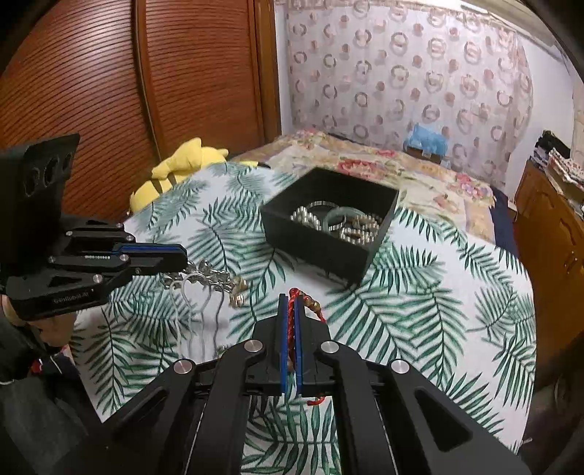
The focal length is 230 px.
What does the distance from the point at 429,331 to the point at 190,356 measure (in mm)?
236

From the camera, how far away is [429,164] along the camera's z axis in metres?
1.097

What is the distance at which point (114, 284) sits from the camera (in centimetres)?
10.9

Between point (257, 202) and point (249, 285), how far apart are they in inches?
6.38

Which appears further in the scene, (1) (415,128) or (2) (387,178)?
(1) (415,128)

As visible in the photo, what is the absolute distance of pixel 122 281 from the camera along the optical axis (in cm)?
11.8

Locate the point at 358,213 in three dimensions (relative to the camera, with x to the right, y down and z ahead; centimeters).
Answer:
(9.1, -4.5, 29.1)

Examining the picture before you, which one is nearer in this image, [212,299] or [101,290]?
[101,290]

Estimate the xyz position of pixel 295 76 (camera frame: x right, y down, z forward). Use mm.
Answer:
(45, -1712, 1799)

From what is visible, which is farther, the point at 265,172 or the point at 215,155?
the point at 215,155

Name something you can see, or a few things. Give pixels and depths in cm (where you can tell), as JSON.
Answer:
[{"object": "silver hairpin", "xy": [210, 277], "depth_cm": 18.8}, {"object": "red cord bracelet", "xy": [290, 322]}]

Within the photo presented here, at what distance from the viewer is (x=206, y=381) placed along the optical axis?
6.6cm

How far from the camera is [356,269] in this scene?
217 millimetres

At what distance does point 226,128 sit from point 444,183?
123.5 cm

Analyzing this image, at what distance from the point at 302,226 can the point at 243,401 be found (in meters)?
0.182

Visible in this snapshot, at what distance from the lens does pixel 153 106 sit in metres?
0.685

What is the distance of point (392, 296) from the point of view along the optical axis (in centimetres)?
21.9

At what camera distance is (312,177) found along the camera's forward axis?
0.313 meters
